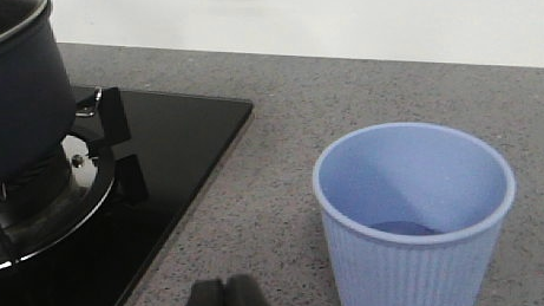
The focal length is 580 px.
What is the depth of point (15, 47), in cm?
33.3
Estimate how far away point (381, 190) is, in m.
0.298
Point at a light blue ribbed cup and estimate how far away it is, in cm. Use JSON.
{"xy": [417, 196], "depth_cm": 29.8}
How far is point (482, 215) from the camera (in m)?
0.261
